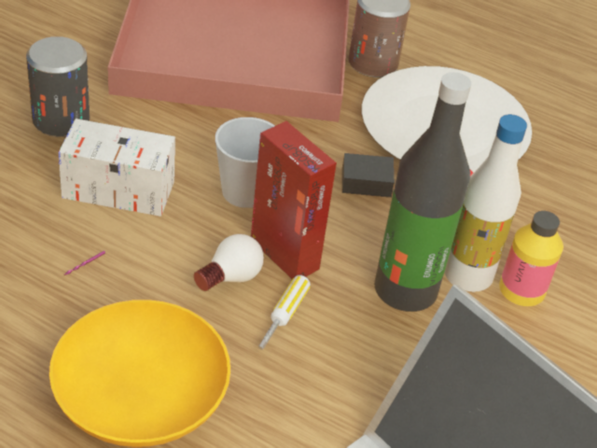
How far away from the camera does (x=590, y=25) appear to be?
173.2cm

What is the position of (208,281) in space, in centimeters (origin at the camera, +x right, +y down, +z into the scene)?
(-10.0, 6.4, 122.5)

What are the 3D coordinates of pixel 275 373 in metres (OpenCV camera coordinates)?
(-0.025, 0.161, 1.183)

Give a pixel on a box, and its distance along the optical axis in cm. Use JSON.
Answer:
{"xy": [117, 167], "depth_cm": 129.3}

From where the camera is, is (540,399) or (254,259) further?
(254,259)

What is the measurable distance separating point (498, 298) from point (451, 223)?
161mm

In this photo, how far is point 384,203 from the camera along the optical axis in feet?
4.569

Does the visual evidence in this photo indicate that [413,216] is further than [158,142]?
No

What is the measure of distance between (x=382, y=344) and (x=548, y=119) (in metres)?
0.500

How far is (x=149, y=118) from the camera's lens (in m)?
1.468

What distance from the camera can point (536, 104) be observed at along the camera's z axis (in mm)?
1572

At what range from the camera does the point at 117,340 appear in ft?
3.857

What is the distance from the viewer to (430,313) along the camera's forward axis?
1267mm

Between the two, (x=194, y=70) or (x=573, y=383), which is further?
(x=194, y=70)

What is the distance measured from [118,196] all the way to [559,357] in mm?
547

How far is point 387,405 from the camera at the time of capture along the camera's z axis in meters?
1.105

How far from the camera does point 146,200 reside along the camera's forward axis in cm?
132.1

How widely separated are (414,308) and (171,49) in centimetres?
56.5
